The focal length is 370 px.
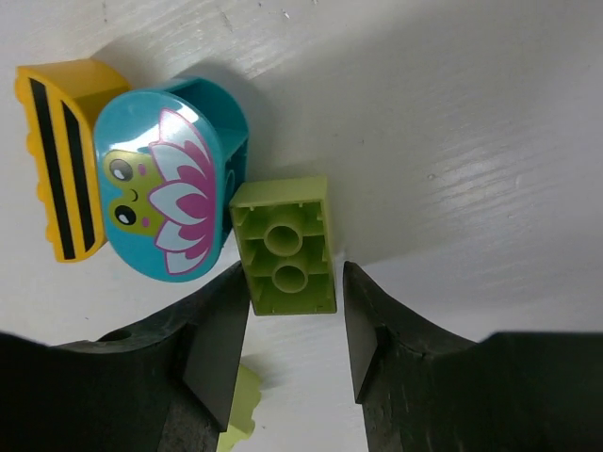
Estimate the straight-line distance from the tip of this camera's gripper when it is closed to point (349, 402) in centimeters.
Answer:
9.1

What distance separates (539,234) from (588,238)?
0.018 meters

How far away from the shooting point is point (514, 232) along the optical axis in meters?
0.140

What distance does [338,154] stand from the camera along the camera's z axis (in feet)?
0.434

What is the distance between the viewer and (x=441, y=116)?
12.3 centimetres

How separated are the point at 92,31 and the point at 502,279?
176 millimetres

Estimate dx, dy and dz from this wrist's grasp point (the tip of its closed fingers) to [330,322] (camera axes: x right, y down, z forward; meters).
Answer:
(0.015, 0.026, 0.020)

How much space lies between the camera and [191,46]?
4.72 inches

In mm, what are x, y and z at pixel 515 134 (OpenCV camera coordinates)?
(70, -30, 124)

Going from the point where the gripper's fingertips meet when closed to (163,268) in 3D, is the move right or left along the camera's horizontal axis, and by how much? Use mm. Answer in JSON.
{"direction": "left", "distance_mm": 43}

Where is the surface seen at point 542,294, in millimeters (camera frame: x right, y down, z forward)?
(97, 29, 152)

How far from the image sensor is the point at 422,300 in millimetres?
159

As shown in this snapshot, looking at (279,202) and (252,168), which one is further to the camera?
(252,168)

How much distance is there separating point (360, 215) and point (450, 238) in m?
0.037

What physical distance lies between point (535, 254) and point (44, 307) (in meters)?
0.225

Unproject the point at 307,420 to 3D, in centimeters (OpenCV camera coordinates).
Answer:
(-0.1, 10.9, 20.3)

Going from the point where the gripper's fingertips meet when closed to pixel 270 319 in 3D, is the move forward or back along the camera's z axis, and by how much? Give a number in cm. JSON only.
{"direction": "forward", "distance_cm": 2.2}

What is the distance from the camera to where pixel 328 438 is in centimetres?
20.9

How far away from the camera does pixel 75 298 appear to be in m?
0.176

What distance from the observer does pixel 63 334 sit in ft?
0.617

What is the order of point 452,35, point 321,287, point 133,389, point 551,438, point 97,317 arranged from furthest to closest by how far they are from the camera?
point 97,317 > point 321,287 > point 452,35 > point 133,389 > point 551,438

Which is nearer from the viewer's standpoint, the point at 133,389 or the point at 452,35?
the point at 133,389

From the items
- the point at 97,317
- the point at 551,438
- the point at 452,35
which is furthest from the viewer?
the point at 97,317

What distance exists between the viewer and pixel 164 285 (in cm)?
16.7

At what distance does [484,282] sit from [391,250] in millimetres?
42

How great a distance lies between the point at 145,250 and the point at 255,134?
54 millimetres
